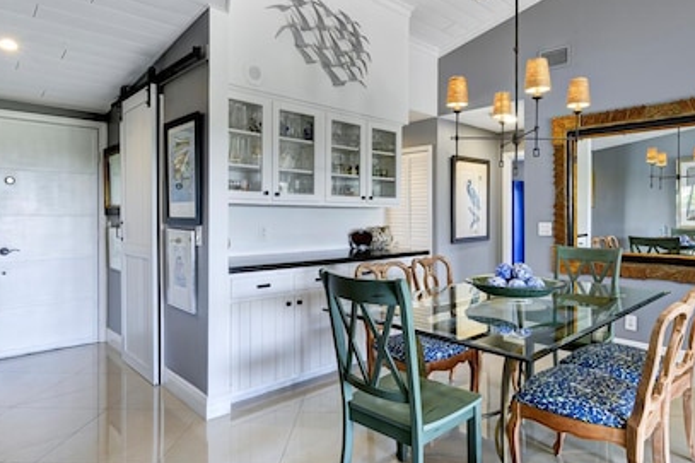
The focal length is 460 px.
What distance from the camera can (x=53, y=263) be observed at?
435 centimetres

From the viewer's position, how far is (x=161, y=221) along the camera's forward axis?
3.41 metres

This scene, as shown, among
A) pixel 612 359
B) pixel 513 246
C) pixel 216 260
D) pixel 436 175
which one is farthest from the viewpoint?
pixel 513 246

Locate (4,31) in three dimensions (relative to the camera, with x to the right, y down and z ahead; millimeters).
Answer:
(-2074, -1212, 2826)

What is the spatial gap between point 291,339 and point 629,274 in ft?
9.42

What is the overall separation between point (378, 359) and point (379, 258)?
6.24 ft

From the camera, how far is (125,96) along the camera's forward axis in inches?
150

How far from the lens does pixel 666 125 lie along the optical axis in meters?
3.67

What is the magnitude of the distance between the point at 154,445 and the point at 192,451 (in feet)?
0.81

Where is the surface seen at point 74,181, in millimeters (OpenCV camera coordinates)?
(-2574, -472, 4436)

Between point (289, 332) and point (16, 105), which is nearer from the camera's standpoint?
point (289, 332)

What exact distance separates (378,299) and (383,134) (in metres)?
2.72

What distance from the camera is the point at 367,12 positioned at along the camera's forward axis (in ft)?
12.8

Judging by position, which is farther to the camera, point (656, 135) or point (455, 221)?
point (455, 221)

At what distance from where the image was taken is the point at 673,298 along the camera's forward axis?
370 centimetres

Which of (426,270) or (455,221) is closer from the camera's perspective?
(426,270)

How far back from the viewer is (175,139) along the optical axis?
3.20m

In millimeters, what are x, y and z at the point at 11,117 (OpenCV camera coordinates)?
(-2902, -993, 4057)

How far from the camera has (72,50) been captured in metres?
3.12

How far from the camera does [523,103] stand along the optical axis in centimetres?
443

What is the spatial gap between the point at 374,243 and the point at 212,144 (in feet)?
6.04

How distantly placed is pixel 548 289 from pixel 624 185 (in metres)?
2.36

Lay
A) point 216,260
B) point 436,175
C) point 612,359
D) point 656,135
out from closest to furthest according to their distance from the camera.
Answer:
1. point 612,359
2. point 216,260
3. point 656,135
4. point 436,175
